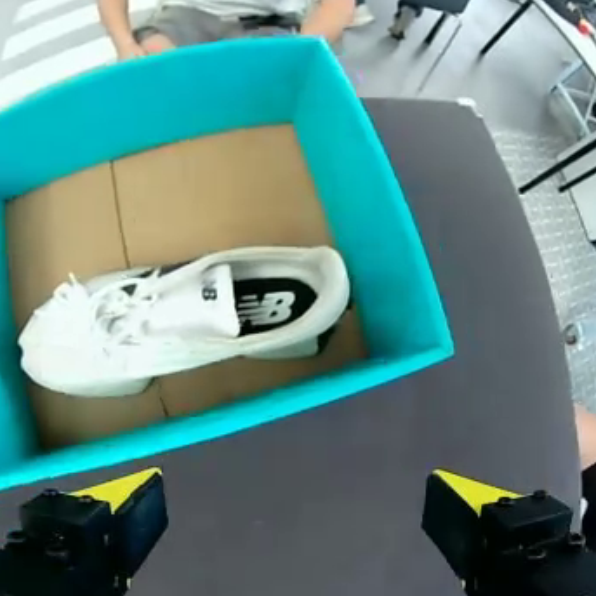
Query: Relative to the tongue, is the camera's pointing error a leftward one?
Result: No.
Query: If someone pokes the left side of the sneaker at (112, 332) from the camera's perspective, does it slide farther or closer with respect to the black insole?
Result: Closer.
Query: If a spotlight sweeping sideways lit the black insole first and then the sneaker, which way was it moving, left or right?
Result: Left.
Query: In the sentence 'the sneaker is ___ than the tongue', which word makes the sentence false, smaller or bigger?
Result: Smaller.
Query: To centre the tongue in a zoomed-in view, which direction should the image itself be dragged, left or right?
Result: Right.
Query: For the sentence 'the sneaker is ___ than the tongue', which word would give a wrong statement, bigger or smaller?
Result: Smaller.
